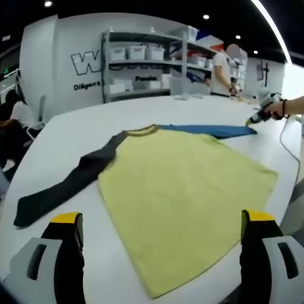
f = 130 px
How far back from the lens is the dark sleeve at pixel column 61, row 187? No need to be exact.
232 millimetres
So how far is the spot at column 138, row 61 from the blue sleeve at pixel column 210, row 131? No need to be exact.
2004 millimetres
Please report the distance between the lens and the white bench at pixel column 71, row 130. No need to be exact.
530 millimetres
